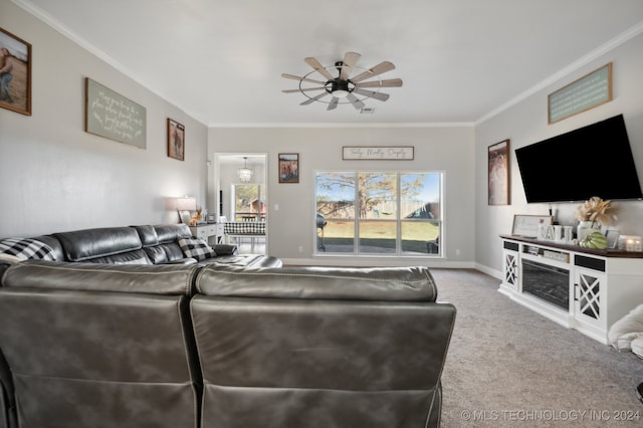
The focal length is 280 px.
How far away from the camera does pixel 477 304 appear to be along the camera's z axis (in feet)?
11.5

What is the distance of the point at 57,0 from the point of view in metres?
2.33

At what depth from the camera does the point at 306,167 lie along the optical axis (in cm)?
573

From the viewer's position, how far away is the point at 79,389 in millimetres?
1194

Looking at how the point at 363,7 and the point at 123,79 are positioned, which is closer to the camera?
the point at 363,7

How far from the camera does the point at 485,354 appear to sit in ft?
7.70

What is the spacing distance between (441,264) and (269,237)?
11.4ft

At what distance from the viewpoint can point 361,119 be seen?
5348 millimetres

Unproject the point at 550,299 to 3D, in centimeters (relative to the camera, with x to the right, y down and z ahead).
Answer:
(254, 96, 315)

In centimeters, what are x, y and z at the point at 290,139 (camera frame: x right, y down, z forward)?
(-62, -152, 574)

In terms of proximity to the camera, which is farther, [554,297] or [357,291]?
[554,297]

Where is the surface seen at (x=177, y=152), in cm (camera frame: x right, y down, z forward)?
(-238, -102, 468)

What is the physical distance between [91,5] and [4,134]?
50.1 inches

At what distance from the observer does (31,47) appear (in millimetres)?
2447

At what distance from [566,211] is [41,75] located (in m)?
5.66

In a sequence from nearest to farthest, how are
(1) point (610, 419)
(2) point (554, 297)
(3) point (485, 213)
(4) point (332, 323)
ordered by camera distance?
(4) point (332, 323), (1) point (610, 419), (2) point (554, 297), (3) point (485, 213)

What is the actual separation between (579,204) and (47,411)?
15.3 ft

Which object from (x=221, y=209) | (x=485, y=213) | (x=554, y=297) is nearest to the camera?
(x=554, y=297)

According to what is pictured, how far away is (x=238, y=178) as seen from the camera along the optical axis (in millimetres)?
9922

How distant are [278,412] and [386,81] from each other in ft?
9.98

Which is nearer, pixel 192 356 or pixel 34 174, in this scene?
pixel 192 356

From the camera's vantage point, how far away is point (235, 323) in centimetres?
107

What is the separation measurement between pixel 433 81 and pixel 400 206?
101 inches
